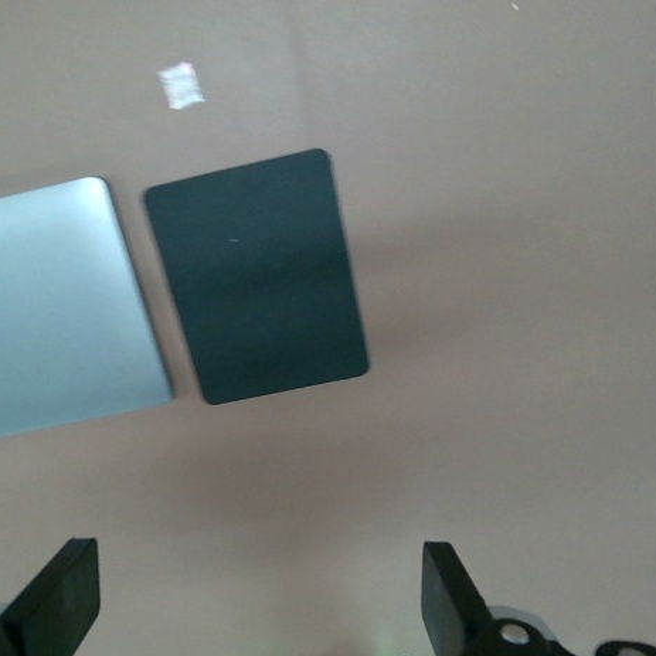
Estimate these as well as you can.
**Give me the width of the small pale scrap located at 180,78, please.
A. 0.017 m
B. 0.010 m
C. 0.029 m**
C

